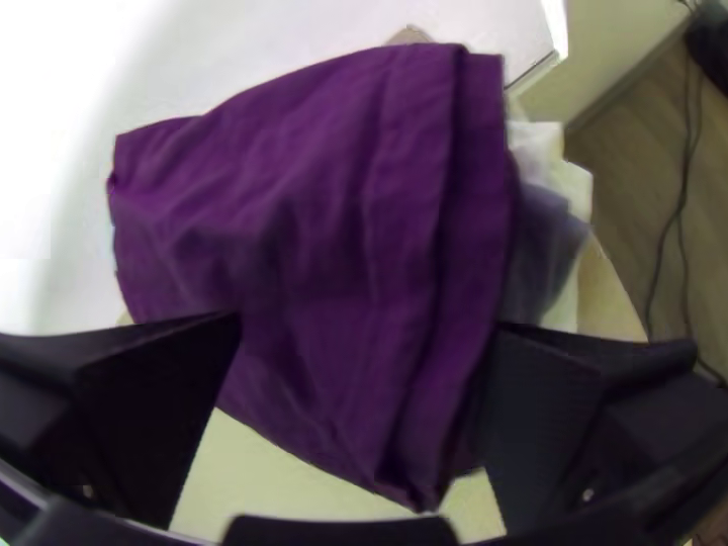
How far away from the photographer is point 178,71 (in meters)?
0.280

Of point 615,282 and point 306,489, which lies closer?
point 615,282

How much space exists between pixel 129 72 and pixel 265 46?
5.94 inches

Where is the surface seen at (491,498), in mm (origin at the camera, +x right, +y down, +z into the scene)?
(97, 172, 207)

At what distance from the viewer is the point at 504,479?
0.254 feet

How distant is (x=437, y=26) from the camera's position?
250mm

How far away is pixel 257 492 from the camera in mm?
327

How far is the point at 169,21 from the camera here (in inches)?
8.84

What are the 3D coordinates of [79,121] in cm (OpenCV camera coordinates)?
(-31.1, -15.5, 25.6)

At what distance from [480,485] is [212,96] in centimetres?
45.7

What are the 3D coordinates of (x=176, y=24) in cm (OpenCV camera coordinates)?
(-17.8, -23.3, 23.2)

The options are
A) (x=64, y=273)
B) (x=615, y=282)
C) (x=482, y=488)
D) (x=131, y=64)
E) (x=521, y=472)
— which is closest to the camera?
(x=521, y=472)

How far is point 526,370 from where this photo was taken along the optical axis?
0.070 m

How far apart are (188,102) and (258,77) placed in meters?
0.086

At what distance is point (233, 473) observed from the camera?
34.9 centimetres

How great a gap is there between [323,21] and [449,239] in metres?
0.339

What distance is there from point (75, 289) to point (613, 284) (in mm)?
779

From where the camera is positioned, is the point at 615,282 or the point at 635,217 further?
the point at 635,217

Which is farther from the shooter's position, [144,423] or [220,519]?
[220,519]

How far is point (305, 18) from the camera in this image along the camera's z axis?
0.290 metres

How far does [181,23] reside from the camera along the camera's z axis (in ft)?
0.766

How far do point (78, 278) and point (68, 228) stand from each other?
0.519 feet

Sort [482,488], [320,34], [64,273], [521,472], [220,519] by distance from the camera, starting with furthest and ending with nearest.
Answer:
[64,273] > [220,519] > [320,34] > [482,488] > [521,472]
